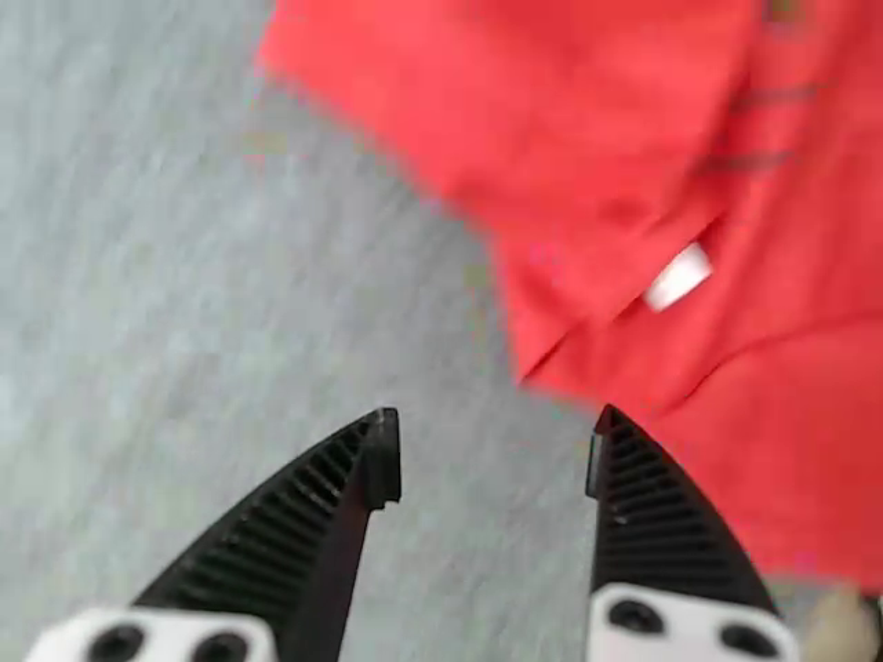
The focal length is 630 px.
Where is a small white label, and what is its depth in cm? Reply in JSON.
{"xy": [678, 275], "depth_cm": 22.8}
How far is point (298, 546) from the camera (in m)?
0.089
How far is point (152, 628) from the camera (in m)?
0.072
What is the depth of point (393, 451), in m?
0.115
